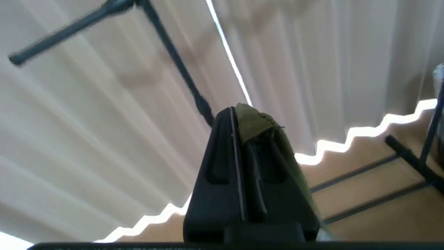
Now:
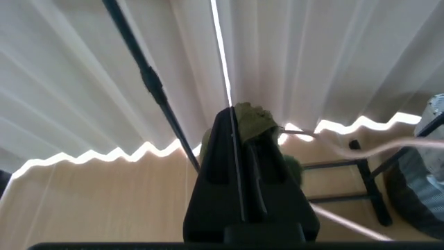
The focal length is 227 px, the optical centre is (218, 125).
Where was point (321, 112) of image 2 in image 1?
[345, 122]
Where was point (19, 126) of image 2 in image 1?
[85, 204]
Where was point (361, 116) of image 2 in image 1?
[386, 114]
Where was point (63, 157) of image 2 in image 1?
[121, 233]
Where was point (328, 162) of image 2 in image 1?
[372, 164]
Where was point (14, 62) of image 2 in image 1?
[85, 142]
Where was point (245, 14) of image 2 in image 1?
[255, 53]
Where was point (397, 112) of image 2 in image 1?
[419, 101]
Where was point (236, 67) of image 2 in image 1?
[258, 97]
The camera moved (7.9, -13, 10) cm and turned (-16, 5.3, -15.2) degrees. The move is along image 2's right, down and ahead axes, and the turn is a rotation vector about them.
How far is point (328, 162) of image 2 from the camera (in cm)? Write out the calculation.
Same point in image 1: (372, 164)
Lens distortion: small
Corrected for the turn = (372, 164) rotated by (16, -5.3, 15.2) degrees = (333, 134)
Parallax in y = 134 − 162 = -28 px
Pixels from centre = 134 − 125 = 9 px
Depth = (focal length × move down − pixels from centre × move ahead) ÷ parallax = (227 × (-13) − 9 × 10) ÷ (-28) = (-2951 − 90) ÷ (-28) = -3041 ÷ (-28) = 108.6 cm
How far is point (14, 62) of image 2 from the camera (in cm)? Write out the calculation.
Same point in image 1: (85, 142)
Lens distortion: small
Corrected for the turn = (85, 142) rotated by (16, -5.3, 15.2) degrees = (58, 35)
Parallax in x = 58 − 14 = 44 px
Pixels from centre = 58 − 218 = -160 px
Depth = (focal length × move right − pixels from centre × move ahead) ÷ parallax = (227 × 7.9 − (-160) × 10) ÷ 44 = (1793.3 − (-1600)) ÷ 44 = 3393.3 ÷ 44 = 77.1 cm
